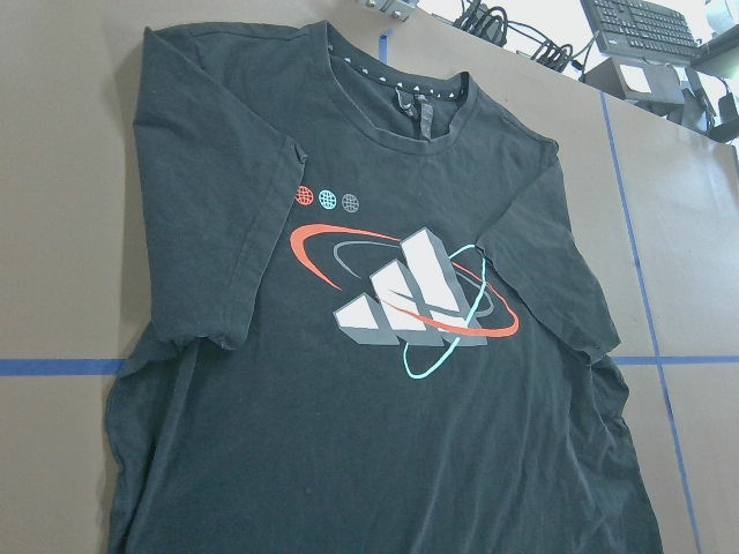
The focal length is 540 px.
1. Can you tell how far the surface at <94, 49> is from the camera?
approx. 0.397 meters
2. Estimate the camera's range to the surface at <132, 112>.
approx. 0.401 meters
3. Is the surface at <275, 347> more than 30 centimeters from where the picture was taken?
yes
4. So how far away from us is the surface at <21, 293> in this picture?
approx. 0.329 meters
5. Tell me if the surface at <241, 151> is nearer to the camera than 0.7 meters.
yes
